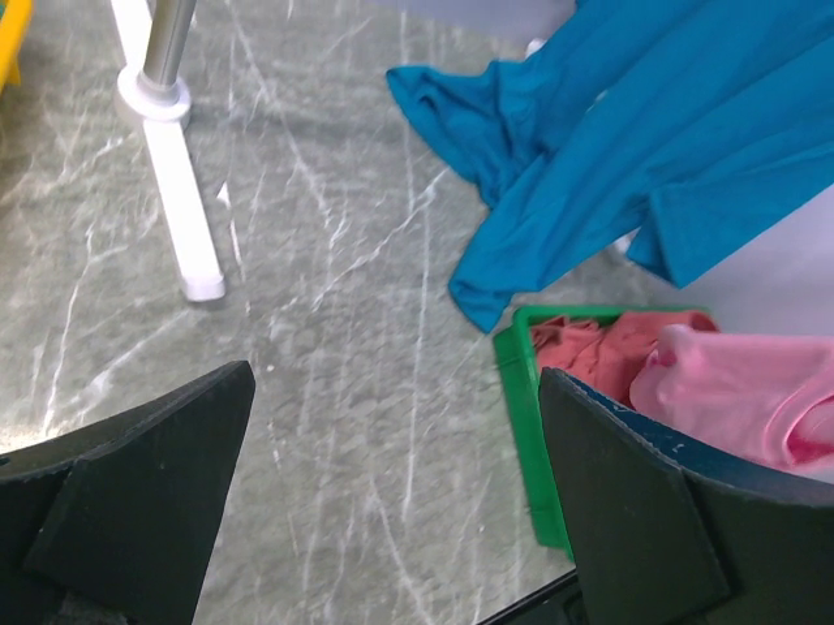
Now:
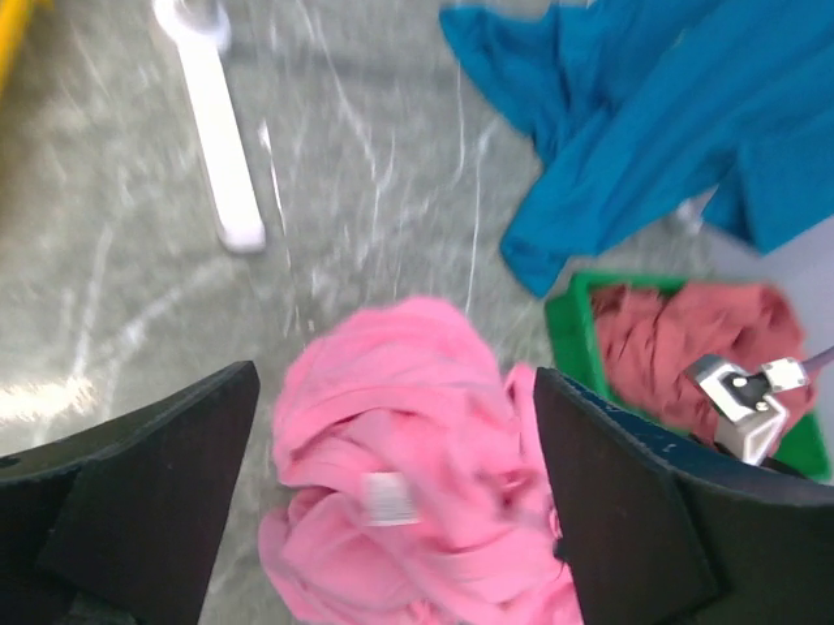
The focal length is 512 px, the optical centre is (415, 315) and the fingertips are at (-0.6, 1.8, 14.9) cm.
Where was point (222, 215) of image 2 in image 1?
[182, 268]
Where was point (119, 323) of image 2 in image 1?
[86, 374]
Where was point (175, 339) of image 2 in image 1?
[140, 387]
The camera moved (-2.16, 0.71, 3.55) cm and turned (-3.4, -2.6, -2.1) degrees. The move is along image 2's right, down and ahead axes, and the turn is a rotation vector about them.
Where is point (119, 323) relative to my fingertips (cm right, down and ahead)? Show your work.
Match in image 1: (86, 374)
Lens distortion: small
Corrected for the turn = (86, 374) rotated by (3.4, 2.6, 2.1) degrees = (118, 331)
Parallax in y = 331 - 323 = 8 px, too small to triangulate
Depth by eye ≈ 33.2 cm
Right of the camera ≈ -19.4 cm
Down from the camera ≈ 0.5 cm
From the fingertips = (right, down, depth) - fingertips = (-19.4, 0.5, 33.2) - (-0.6, 1.8, 14.9) = (-18.8, -1.3, 18.3) cm
Between the fingers? no
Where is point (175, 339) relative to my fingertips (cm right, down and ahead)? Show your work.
Match in image 1: (140, 387)
Lens distortion: small
Corrected for the turn = (140, 387) rotated by (3.4, 2.6, 2.1) degrees = (169, 346)
Parallax in y = 346 - 339 = 7 px, too small to triangulate
Depth by eye ≈ 34.6 cm
Right of the camera ≈ -16.4 cm
Down from the camera ≈ 1.6 cm
From the fingertips = (right, down, depth) - fingertips = (-16.4, 1.6, 34.6) - (-0.6, 1.8, 14.9) = (-15.8, -0.2, 19.7) cm
Between the fingers? no
